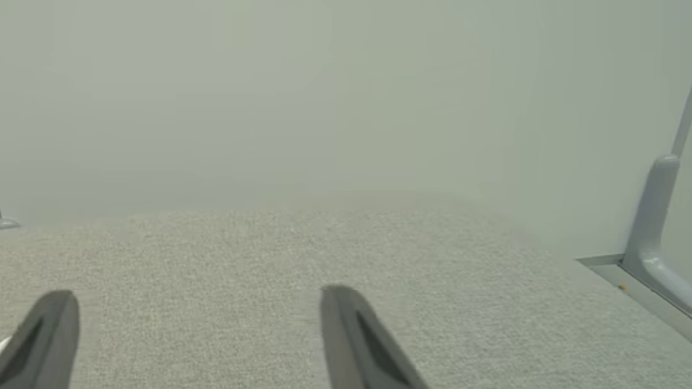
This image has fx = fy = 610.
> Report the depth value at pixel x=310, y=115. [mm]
827 mm
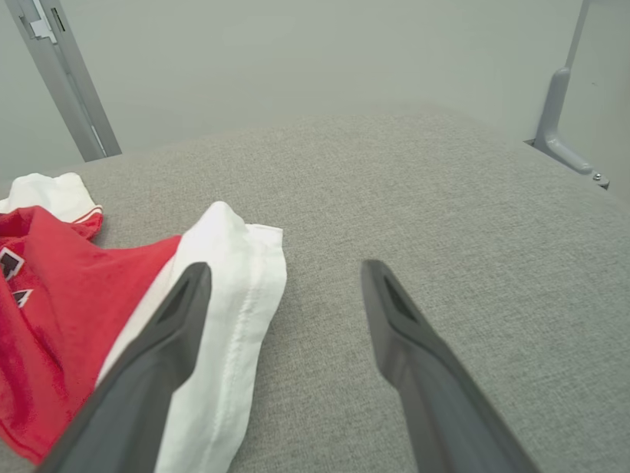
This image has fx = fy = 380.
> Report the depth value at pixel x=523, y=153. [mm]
353 mm
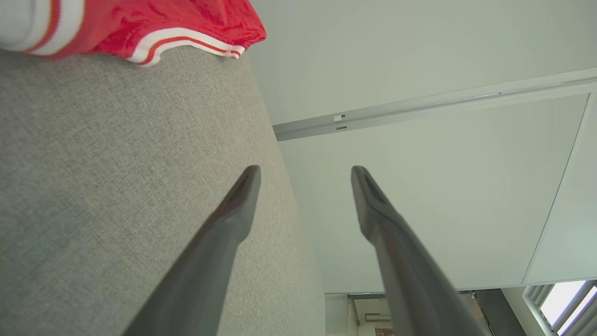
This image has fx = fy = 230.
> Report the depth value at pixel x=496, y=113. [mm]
677 mm
